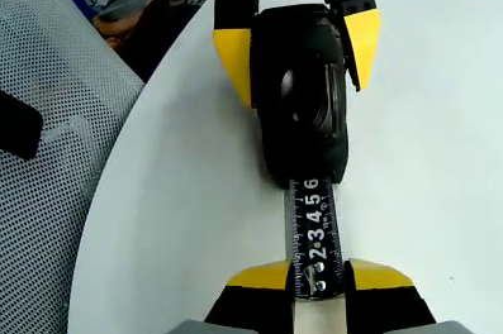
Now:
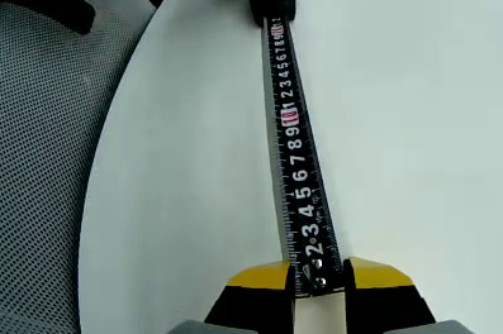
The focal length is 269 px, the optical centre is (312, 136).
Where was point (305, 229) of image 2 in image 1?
moved
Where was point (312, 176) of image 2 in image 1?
moved
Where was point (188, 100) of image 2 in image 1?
[170, 314]
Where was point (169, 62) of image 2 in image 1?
[143, 217]
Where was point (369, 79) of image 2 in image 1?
hidden
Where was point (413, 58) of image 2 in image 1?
out of view
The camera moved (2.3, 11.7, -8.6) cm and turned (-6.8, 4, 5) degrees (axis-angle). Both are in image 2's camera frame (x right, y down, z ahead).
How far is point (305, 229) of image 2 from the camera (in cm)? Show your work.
Match in image 1: it moved, so can't triangulate
Depth by eye ≈ 12.7 cm
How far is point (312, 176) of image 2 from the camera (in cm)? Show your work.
Match in image 1: it moved, so can't triangulate
Depth by eye ≈ 14.2 cm
